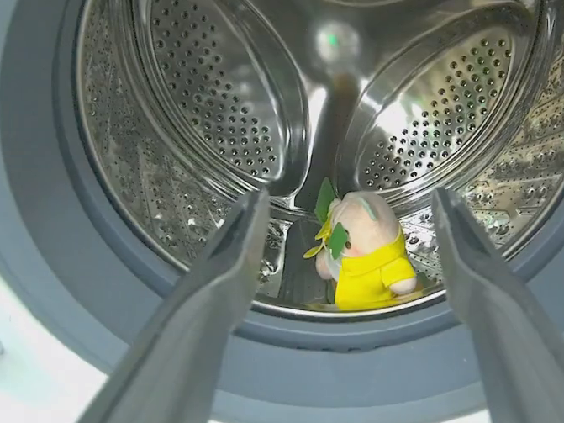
Q1. please estimate depth for the plush toy near x=365, y=254
Tell me briefly.
A1. It's roughly 37.6 cm from the lens.

Q2. Is point x=270, y=136 nearer than 30 cm to the camera or not?
A2. no

Q3. Estimate how far from the lens point x=526, y=260 is. Tell me briefly.
A3. Close to 25.4 cm.

Q4. What's the distance to point x=298, y=64 from the camera position? Tell me briefly.
A4. 53.8 cm.

Q5. How far does the camera sit from point x=93, y=194? Tell me briefly.
A5. Point x=93, y=194 sits about 27.4 cm away.

Q6. What is the distance between the camera and point x=68, y=56? Tell me briefly.
A6. Around 23.7 cm.

Q7. how about point x=0, y=249, is it farther than 10 cm from the camera
A7. yes

Q8. What's the z-distance of point x=276, y=408 from the camera? Tell me briefly.
A8. Around 26.5 cm.

